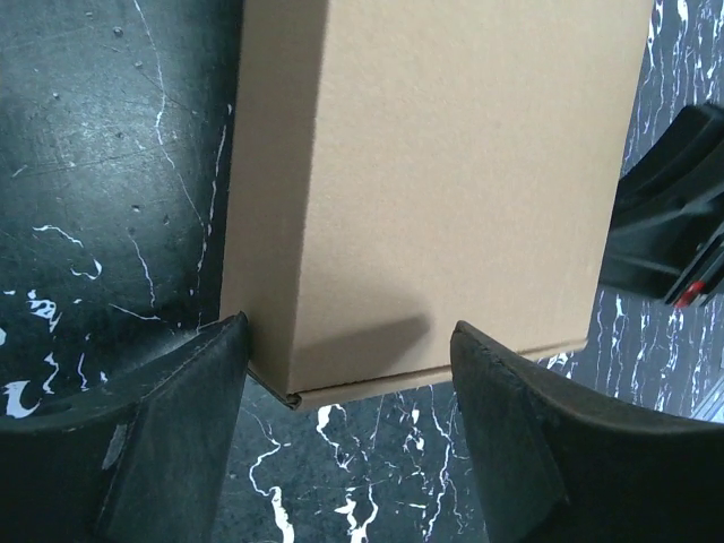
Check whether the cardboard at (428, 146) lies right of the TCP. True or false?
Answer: True.
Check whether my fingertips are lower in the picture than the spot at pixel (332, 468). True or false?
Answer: False.
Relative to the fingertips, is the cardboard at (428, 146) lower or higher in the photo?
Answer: Higher.
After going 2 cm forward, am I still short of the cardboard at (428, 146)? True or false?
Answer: True.
